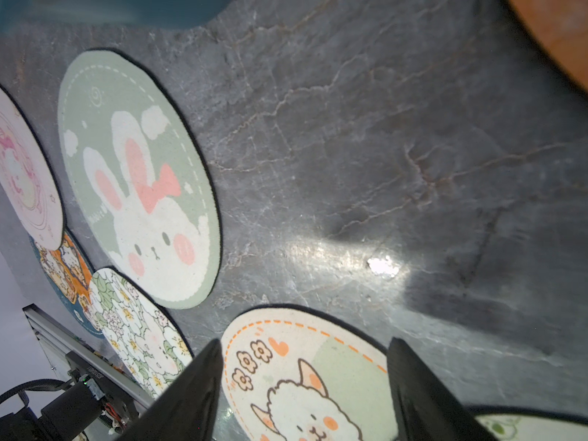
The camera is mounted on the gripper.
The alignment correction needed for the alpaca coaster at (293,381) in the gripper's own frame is 6 mm to the left and 70 mm down.
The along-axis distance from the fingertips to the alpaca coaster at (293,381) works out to 35 mm.
